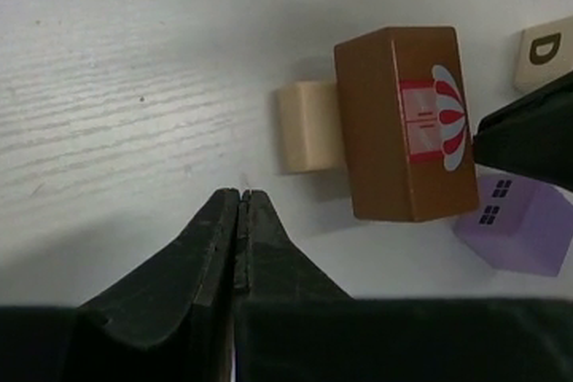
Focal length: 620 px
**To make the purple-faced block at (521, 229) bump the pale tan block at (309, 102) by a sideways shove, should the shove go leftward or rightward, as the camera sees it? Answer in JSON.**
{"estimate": "leftward"}

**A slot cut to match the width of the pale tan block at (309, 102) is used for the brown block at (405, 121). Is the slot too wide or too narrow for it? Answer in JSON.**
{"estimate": "too narrow"}

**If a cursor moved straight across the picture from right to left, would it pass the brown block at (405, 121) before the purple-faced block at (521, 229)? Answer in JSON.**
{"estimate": "no"}

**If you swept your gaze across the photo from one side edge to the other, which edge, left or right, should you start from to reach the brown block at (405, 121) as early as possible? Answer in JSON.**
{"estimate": "right"}

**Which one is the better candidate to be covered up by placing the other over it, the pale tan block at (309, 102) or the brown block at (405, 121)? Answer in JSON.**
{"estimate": "the pale tan block"}

